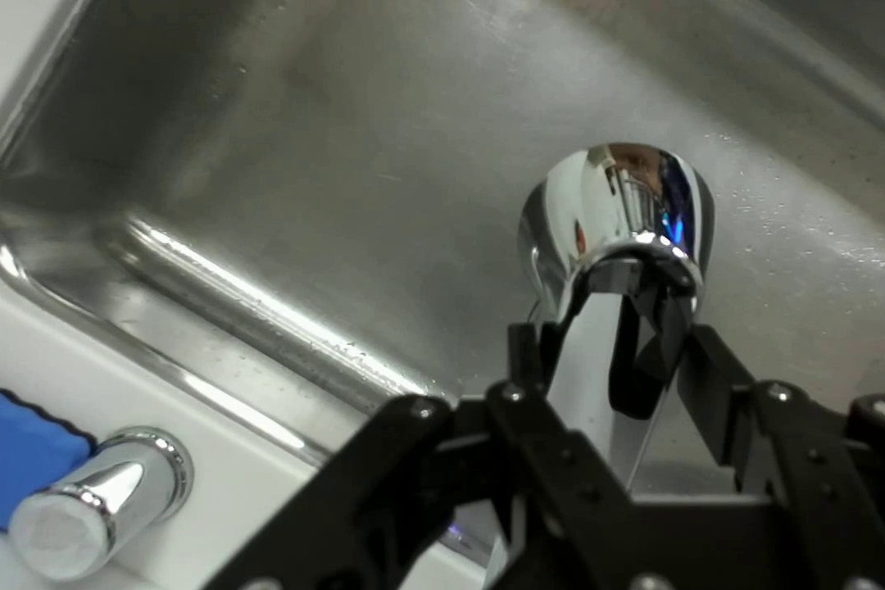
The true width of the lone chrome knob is 4.1 cm.
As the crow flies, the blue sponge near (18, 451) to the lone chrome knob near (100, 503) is 7.4 cm.
